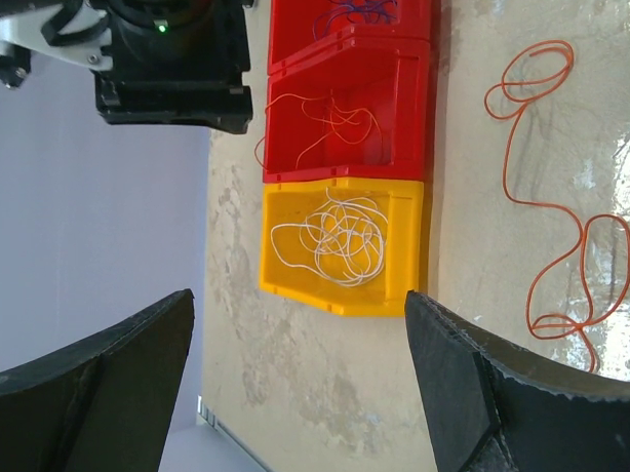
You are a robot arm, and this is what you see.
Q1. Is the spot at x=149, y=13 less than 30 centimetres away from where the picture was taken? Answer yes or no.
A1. yes

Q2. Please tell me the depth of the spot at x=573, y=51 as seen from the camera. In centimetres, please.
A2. Roughly 27.8 centimetres from the viewpoint.

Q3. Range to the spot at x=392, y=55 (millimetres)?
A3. It's 349 millimetres away.

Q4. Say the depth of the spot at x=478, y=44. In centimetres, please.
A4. The depth is 33.4 centimetres.

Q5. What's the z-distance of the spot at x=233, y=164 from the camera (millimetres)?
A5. 682 millimetres from the camera.

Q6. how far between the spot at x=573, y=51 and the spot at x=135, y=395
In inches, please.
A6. About 13.2 inches apart.

